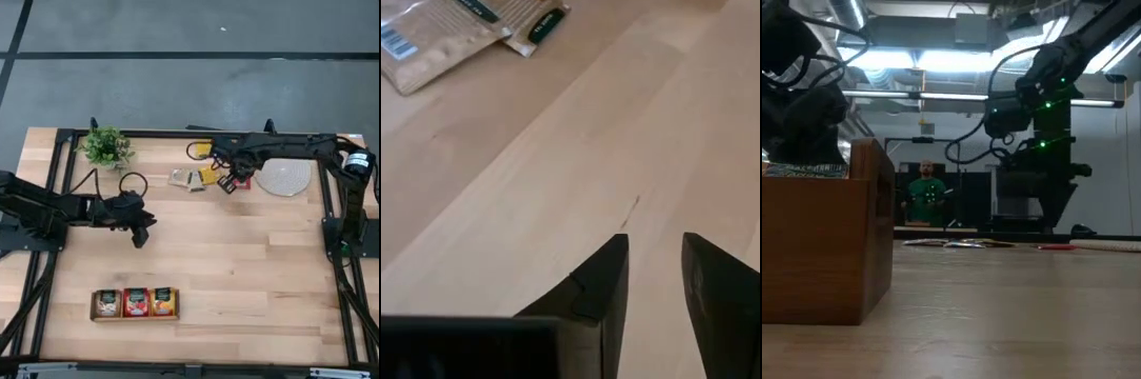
Prompt: Teleop check — nudging the hand 17 cm forward, would it still be short of the pale grey-white sachet located at (x=419, y=33)? (Y/N)
Response: N

Prompt: To get my fingers lined up with the pale grey-white sachet located at (x=419, y=33), which way and how far do I move sideways? I need it in centimetres.
Response: left: 12.4

Prompt: To point my fingers straight at the pale grey-white sachet located at (x=419, y=33), up or down in my image?
Response: up

